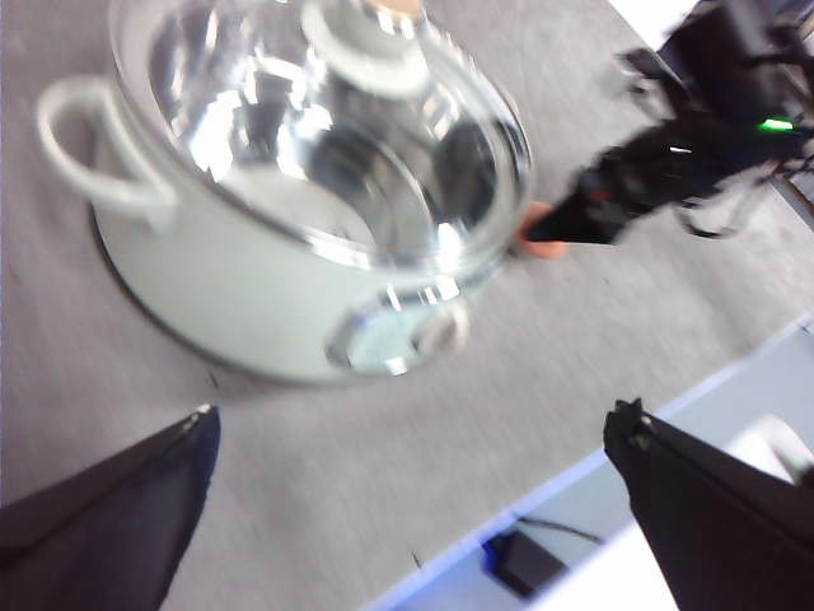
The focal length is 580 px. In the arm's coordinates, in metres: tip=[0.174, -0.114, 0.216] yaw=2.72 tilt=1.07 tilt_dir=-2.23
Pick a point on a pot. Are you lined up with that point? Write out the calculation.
Pot: pixel (307, 183)
Going straight down, the gripper lands at: (242, 606)
Gap right in the image ≈ -0.009 m (as if seen from straight overhead; perspective puts the point's pixel right of the landing spot)
Gap up in the image ≈ 0.285 m
Image right, in the arm's axes = (cos(yaw), sin(yaw)) = (cos(2.72), sin(2.72)) = (-0.912, 0.409)
Image up, in the arm's axes = (-sin(yaw), cos(yaw)) = (-0.409, -0.912)
Move = gap right * image right + gap up * image up = -0.009 * (-0.912, 0.409) + 0.285 * (-0.409, -0.912) = (-0.108, -0.264) m
Target = tip + move = (0.174, -0.114) + (-0.108, -0.264) = (0.066, -0.378) m
Length of the move = sqrt((-0.108)^2 + (-0.264)^2) = 0.285 m
Lined up (within 0.02 m)? 0.285 >= 0.02, so no
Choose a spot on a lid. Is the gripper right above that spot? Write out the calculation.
Lid: pixel (335, 117)
Going straight down, the gripper lands at: (242, 606)
Gap right in the image ≈ -0.006 m (as if seen from straight overhead; perspective puts the point's pixel right of the landing spot)
Gap up in the image ≈ 0.290 m
Image right, in the arm's axes = (cos(yaw), sin(yaw)) = (cos(2.72), sin(2.72)) = (-0.912, 0.409)
Image up, in the arm's axes = (-sin(yaw), cos(yaw)) = (-0.409, -0.912)
Move = gap right * image right + gap up * image up = -0.006 * (-0.912, 0.409) + 0.290 * (-0.409, -0.912) = (-0.113, -0.267) m
Target = tip + move = (0.174, -0.114) + (-0.113, -0.267) = (0.061, -0.381) m
Length of the move = sqrt((-0.113)^2 + (-0.267)^2) = 0.290 m
Lined up (within 0.02 m)? 0.290 >= 0.02, so no
